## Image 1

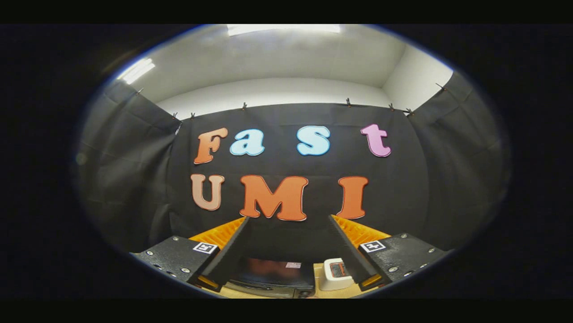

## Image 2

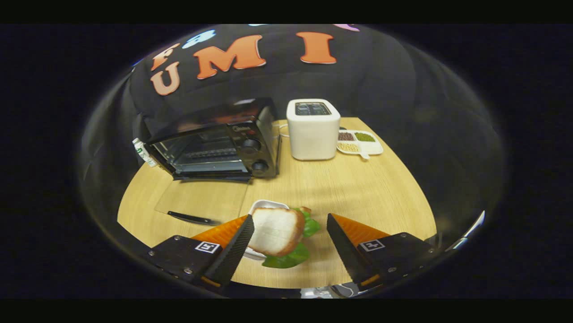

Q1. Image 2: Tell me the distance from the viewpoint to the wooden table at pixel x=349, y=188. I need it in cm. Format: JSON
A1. {"answer_cm": 30.8}

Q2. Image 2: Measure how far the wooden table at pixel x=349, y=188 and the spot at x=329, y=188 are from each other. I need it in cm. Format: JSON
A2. {"answer_cm": 4.7}

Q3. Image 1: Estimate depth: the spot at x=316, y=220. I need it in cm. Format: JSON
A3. {"answer_cm": 75.4}

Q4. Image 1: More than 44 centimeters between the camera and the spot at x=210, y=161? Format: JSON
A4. {"answer": true}

